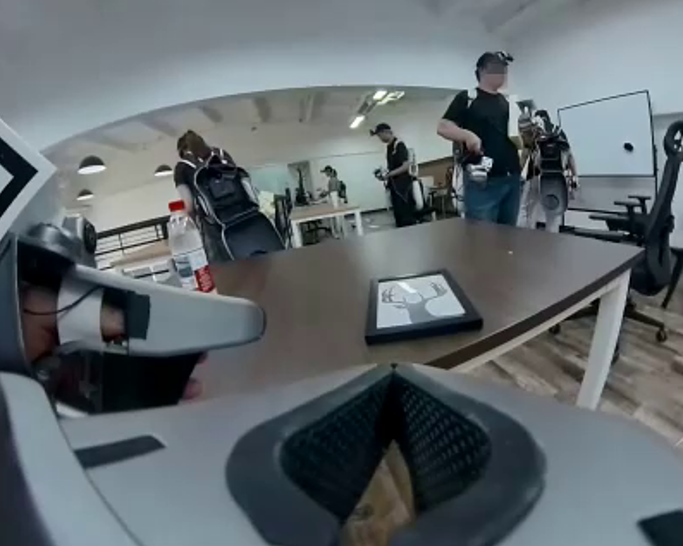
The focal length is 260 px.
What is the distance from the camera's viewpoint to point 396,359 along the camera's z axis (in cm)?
29.2

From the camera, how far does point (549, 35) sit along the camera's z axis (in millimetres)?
1748

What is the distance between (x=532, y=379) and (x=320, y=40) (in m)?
3.518

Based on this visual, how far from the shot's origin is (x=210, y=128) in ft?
14.210

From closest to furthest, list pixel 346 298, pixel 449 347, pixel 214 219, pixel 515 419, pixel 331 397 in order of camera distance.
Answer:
pixel 515 419 → pixel 331 397 → pixel 449 347 → pixel 346 298 → pixel 214 219

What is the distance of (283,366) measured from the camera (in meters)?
0.323

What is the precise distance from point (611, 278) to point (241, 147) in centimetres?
544.6

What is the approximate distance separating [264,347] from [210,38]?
327.4 cm

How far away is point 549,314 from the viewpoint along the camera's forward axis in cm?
30.1

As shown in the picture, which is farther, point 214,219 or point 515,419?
point 214,219

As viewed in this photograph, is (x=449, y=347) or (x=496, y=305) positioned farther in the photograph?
(x=496, y=305)

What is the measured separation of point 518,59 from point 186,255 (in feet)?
14.422

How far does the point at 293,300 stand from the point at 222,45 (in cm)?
309.3

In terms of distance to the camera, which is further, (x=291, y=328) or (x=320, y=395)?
(x=291, y=328)

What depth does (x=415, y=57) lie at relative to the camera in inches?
97.39

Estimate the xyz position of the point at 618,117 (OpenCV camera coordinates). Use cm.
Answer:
(275.1, -153.5, 140.7)

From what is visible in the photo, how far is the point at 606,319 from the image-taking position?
0.437 metres

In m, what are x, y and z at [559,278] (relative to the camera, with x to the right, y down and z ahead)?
(0.374, 0.020, 0.353)

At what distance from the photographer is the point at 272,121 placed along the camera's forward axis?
4518mm

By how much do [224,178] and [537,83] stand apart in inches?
149.48

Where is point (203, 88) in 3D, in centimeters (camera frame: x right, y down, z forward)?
(-150.6, -180.3, 222.4)

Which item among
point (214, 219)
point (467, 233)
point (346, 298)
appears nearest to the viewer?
point (346, 298)

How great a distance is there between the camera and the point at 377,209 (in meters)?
5.505
